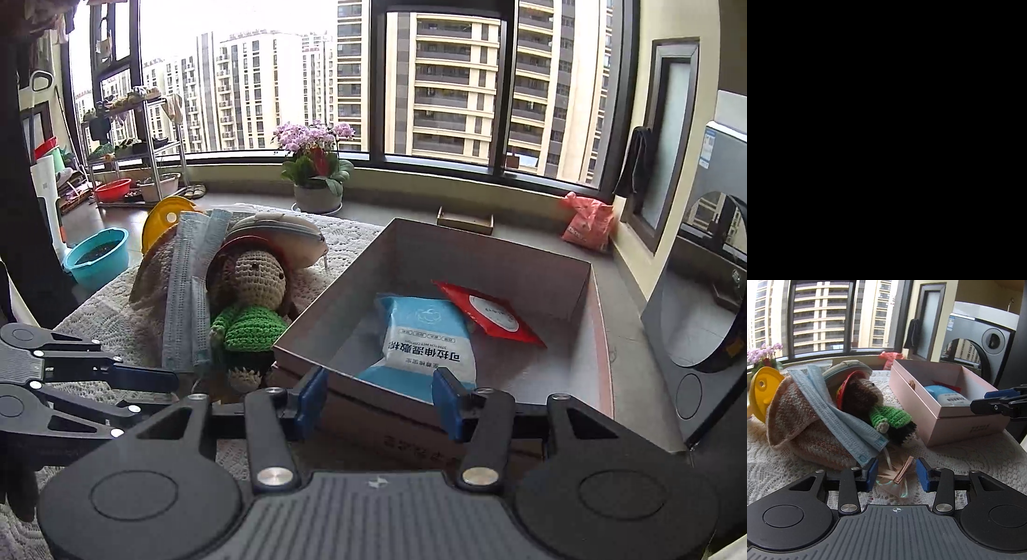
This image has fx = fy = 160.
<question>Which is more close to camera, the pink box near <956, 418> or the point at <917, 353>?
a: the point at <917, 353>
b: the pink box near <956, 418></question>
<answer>b</answer>
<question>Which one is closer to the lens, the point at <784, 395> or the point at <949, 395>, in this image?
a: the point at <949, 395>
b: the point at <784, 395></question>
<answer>b</answer>
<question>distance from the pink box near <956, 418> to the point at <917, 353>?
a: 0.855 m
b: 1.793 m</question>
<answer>b</answer>
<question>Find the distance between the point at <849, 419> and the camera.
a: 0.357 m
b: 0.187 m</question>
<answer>b</answer>
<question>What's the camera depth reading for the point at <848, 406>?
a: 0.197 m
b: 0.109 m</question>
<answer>a</answer>
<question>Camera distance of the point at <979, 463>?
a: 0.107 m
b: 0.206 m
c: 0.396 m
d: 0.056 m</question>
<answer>b</answer>
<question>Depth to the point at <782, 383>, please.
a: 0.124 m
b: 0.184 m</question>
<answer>b</answer>
